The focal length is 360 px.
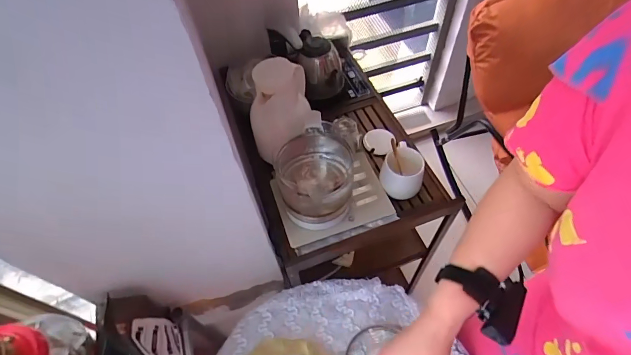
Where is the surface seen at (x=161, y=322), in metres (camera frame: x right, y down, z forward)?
(-0.299, 0.283, 0.699)

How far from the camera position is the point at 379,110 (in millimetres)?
1037

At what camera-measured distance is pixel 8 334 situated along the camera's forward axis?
539 mm

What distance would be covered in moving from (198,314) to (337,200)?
0.489 meters

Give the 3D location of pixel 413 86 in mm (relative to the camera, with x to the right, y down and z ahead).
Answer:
(474, -440, 1739)

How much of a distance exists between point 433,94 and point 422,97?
0.090m

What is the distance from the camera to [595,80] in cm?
27.8

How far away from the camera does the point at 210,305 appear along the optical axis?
0.890 meters

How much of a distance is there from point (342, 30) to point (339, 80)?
185 millimetres

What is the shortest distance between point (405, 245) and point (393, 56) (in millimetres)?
874

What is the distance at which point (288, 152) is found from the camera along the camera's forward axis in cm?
73.2

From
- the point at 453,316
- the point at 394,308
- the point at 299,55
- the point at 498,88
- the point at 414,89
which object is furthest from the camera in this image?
the point at 414,89

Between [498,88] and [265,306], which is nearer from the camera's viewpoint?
[265,306]

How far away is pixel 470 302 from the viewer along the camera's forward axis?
396 millimetres

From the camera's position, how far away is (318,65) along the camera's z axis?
2.999ft

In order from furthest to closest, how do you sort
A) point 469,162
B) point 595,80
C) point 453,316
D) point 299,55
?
point 469,162, point 299,55, point 453,316, point 595,80

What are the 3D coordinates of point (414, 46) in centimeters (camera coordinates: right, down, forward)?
(42.3, -56.1, 153.7)

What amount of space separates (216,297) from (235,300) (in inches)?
3.13

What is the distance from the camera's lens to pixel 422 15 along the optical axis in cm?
144.4

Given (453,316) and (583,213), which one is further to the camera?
(453,316)

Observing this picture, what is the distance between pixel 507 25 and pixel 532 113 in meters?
0.743

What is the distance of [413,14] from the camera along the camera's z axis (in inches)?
55.49

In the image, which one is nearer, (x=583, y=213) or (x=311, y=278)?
(x=583, y=213)
